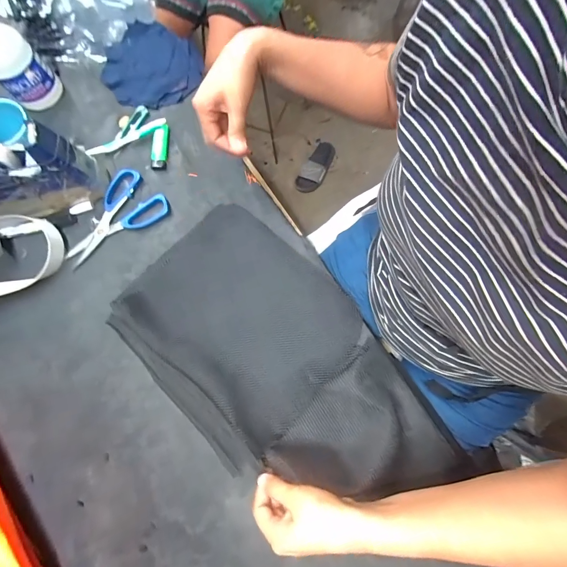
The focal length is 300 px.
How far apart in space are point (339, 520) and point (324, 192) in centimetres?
132.5

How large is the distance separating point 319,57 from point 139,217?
327 millimetres

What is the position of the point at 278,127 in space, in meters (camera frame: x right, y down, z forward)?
(-0.022, -0.672, 1.284)

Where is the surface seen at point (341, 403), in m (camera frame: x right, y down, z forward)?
(0.074, 0.153, 0.381)

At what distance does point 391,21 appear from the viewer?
5.126 feet

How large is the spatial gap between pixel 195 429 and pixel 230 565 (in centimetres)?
15.9

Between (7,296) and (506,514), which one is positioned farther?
(7,296)

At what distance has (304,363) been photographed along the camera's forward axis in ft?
1.315

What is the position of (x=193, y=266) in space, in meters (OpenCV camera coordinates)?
(-0.133, -0.026, 0.441)

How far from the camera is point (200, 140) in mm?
494

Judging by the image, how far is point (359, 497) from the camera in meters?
0.336

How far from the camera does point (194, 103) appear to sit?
335 mm

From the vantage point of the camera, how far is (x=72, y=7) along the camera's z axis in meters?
0.528

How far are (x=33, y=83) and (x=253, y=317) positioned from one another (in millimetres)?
523

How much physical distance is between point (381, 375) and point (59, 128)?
65.1 cm

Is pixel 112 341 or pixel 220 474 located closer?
pixel 220 474

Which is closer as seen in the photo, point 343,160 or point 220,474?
point 220,474

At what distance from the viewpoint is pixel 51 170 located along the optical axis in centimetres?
40.5

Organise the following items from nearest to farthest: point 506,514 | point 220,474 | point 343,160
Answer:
point 506,514 < point 220,474 < point 343,160

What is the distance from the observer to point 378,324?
0.448 m

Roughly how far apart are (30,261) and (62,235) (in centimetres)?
6.2

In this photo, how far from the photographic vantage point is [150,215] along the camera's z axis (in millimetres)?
459

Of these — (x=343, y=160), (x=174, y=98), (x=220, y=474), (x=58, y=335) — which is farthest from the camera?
(x=343, y=160)
